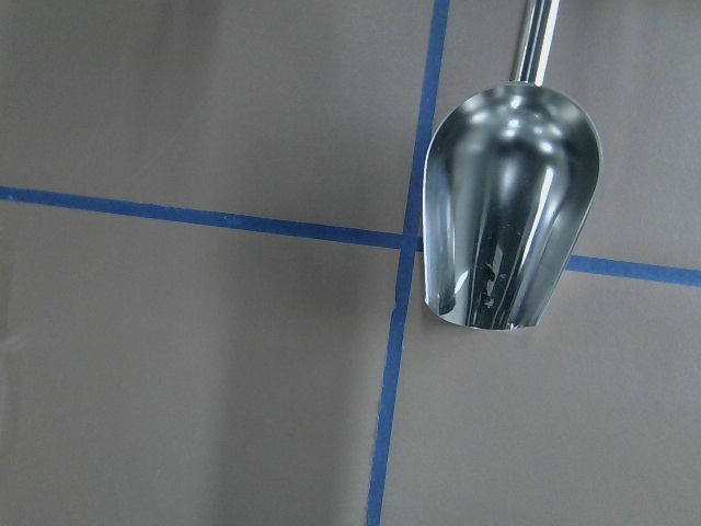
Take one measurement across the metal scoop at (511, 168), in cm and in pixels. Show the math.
Real size ≈ 17.8 cm
Edges: (505, 329), (516, 49)
Size in the image = √((516 - 505)² + (329 - 49)²) = 280 px
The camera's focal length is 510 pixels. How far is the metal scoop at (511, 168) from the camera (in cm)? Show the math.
Distance from the camera = focal length × real size / size in the image = 510 × 17.8 / 280 = 32.4 cm
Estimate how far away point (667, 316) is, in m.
0.317
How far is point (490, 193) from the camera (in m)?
0.301
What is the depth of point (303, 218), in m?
0.342
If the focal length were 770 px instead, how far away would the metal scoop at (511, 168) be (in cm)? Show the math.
Distance from the camera = focal length × real size / size in the image = 770 × 17.8 / 280 = 49.0 cm
